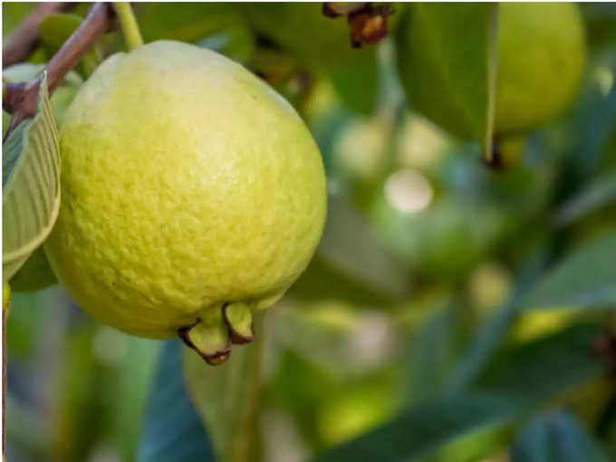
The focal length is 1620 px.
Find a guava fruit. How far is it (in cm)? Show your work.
Position in the image: (183, 196)
Edges: (175, 43), (210, 361)
Size in pixels = √((210 − 175)² + (361 − 43)²) = 320 px
Actual size ≈ 8.3 cm
Distance from the camera = focal length × actual size ÷ size in pixels = 1620 × 8.3 ÷ 320 = 42.0 cm
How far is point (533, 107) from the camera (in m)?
0.533
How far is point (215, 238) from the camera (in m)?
0.415
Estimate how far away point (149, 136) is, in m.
0.414
